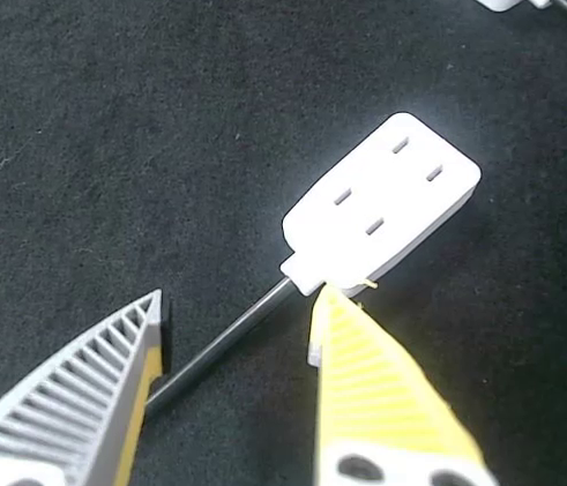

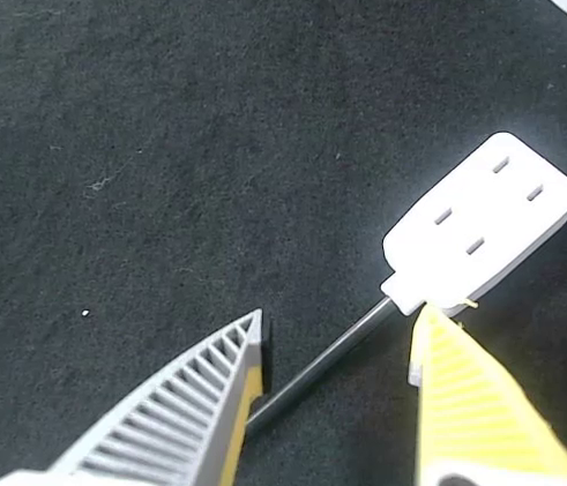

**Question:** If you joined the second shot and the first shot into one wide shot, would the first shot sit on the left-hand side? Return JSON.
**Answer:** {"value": "no"}

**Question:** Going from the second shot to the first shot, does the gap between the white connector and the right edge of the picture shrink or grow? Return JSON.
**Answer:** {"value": "grow"}

